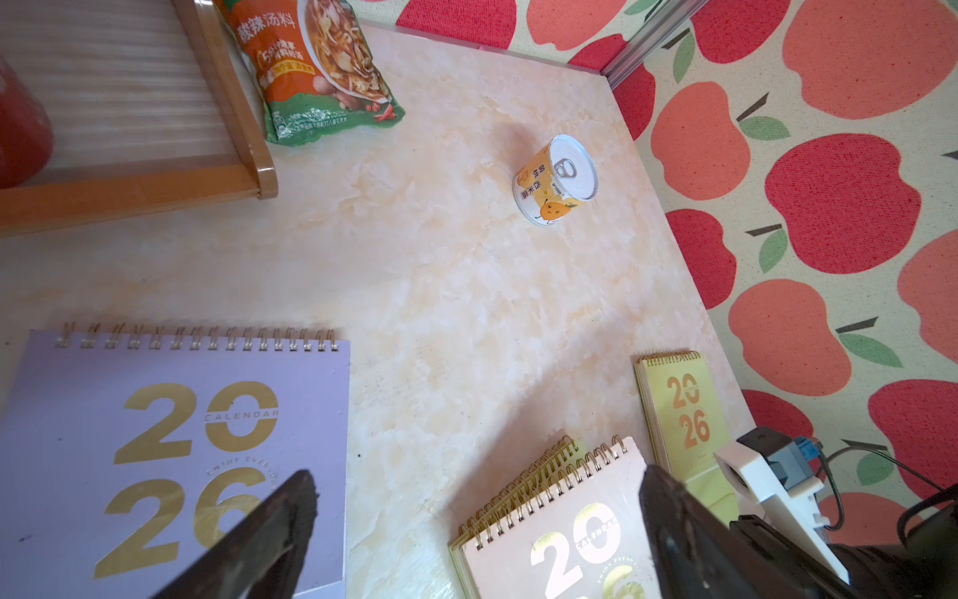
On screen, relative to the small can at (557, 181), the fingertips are lower.
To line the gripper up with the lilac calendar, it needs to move 17 centimeters left.
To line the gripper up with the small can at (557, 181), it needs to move 9 centimeters right.
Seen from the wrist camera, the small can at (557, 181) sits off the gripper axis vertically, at 3 centimeters up.
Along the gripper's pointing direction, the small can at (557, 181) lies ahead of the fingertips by 30 centimeters.
